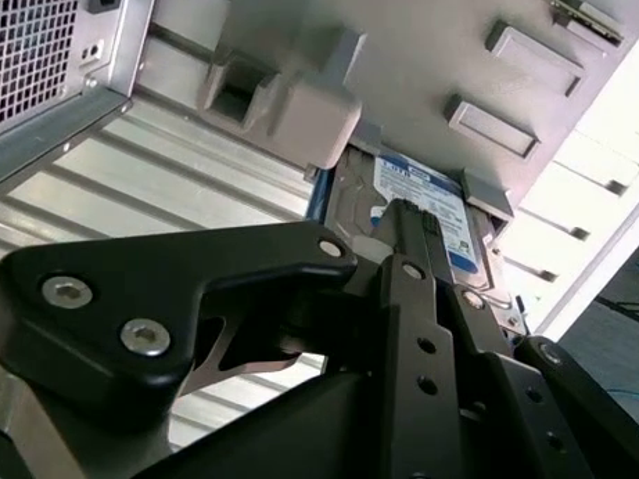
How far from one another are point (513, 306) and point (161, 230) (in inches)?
10.52

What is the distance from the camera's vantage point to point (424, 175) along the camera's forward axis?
13.11 inches

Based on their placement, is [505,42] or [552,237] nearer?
[505,42]

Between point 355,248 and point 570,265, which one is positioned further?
point 570,265

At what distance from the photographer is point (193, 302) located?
8.5cm

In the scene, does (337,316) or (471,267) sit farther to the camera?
(471,267)

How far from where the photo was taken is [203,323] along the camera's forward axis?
97 mm

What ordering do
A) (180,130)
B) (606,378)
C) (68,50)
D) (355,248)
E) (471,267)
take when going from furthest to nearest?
(606,378) > (180,130) > (68,50) > (471,267) > (355,248)

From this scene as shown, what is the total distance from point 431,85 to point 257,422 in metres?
0.29

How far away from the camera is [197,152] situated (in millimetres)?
379

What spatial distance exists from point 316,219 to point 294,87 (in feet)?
0.20

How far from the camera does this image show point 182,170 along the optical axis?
0.39 meters

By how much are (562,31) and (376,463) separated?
0.31m

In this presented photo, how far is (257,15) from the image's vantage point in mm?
327

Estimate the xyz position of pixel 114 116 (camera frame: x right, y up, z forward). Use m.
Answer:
(-0.121, 0.073, 0.342)

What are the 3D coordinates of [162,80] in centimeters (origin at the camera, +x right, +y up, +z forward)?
(-9.7, 9.9, 35.8)

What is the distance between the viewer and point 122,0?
32.1 cm

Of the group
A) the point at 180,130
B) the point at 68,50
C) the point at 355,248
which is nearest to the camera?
the point at 355,248

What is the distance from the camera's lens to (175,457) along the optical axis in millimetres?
66

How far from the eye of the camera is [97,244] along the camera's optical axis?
0.09 meters

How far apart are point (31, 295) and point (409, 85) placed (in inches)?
11.46

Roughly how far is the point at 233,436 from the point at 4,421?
0.04 m

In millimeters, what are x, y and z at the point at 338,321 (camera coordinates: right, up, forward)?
(4, -17, 112)
